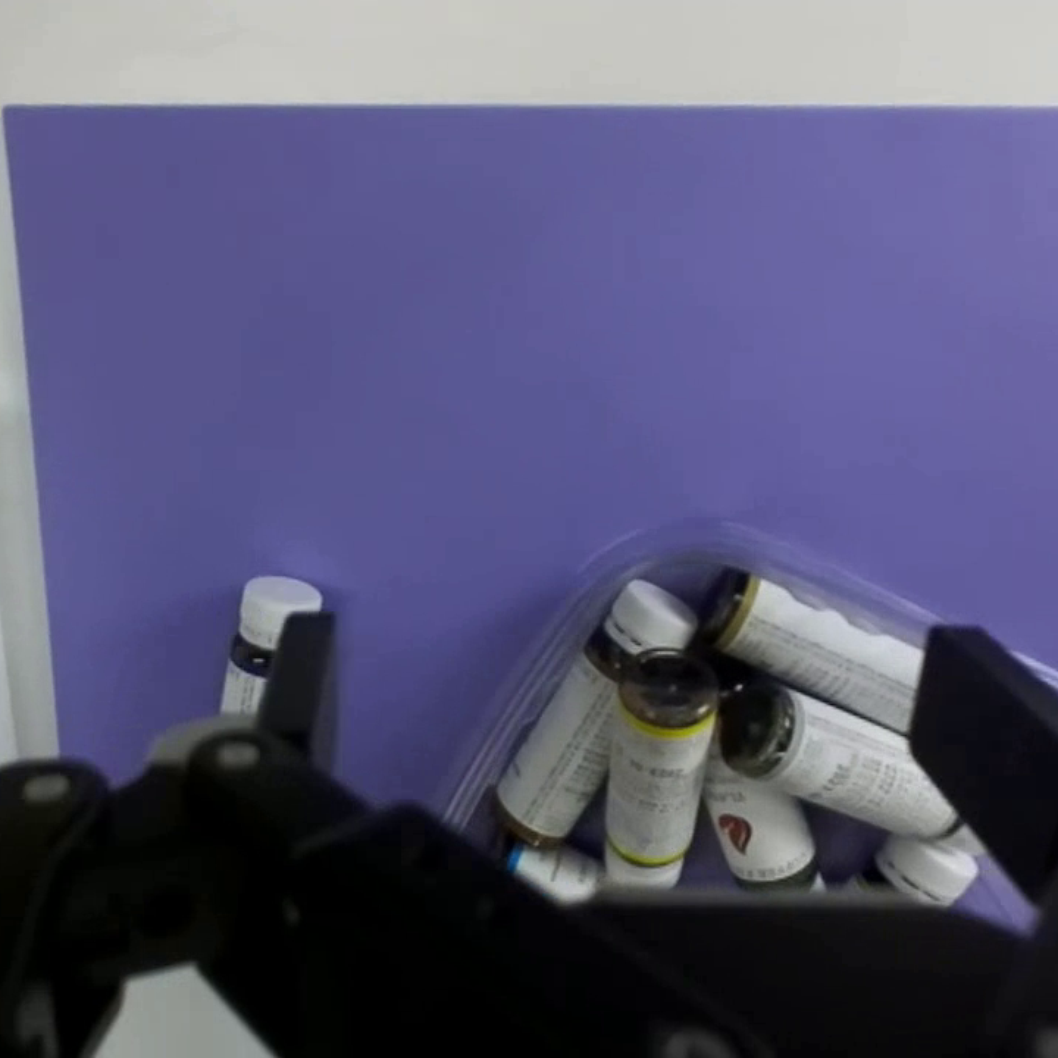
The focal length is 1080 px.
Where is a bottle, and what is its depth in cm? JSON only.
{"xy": [559, 769], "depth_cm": 29.0}
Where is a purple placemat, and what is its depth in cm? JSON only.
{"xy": [447, 340], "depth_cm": 28.8}
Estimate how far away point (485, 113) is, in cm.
27.0
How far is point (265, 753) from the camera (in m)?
0.12
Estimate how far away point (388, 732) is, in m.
0.32
